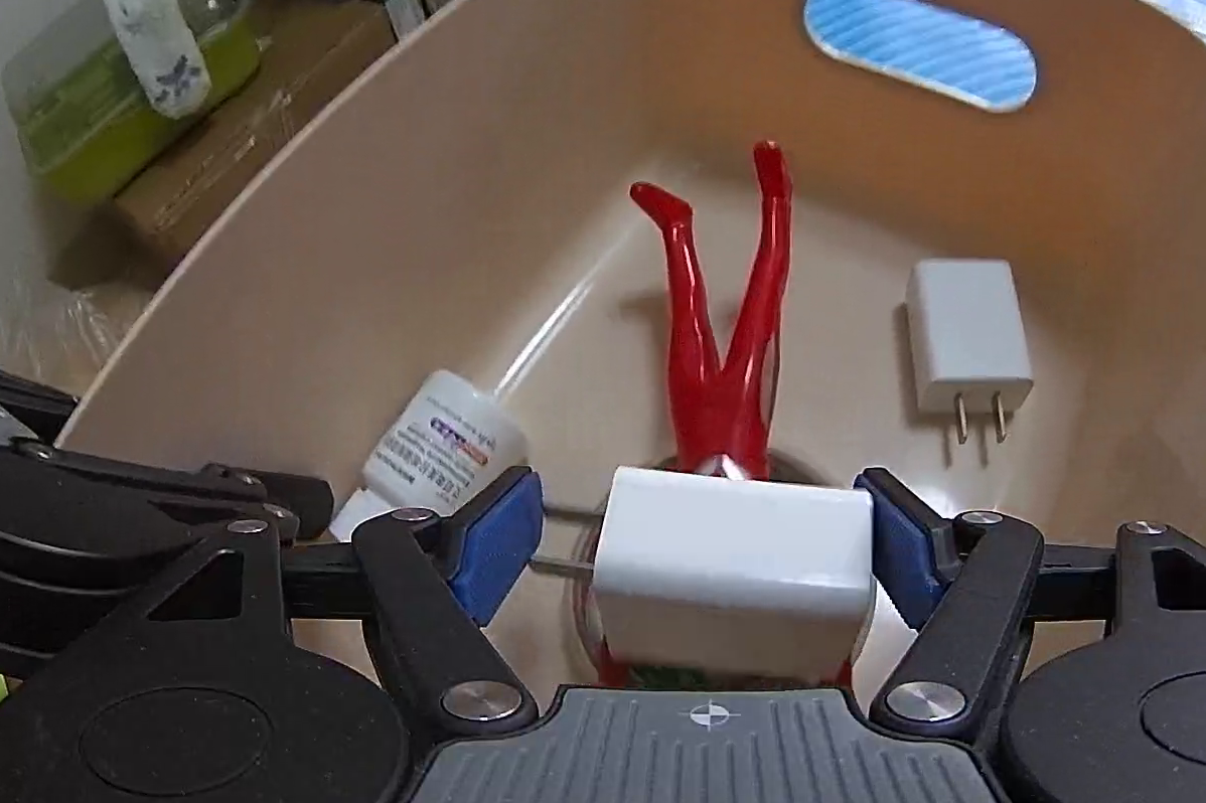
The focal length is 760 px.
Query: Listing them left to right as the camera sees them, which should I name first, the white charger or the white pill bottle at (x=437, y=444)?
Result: the white pill bottle
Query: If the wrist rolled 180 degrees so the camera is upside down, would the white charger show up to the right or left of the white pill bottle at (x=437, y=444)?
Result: left
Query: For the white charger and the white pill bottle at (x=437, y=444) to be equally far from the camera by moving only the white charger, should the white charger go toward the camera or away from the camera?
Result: away from the camera
